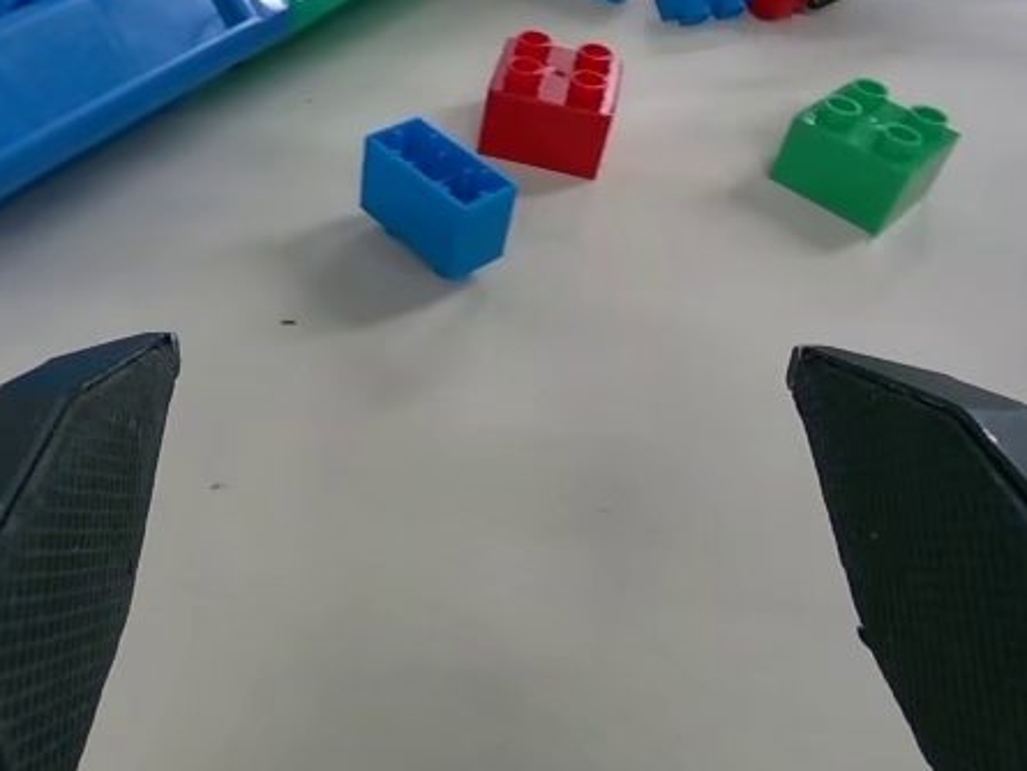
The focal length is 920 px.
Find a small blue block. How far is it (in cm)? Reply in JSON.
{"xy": [430, 192], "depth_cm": 18.2}
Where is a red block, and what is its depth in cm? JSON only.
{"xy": [552, 95], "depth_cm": 21.9}
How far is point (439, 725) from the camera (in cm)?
12.0
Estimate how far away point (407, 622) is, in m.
0.132
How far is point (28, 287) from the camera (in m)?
0.177
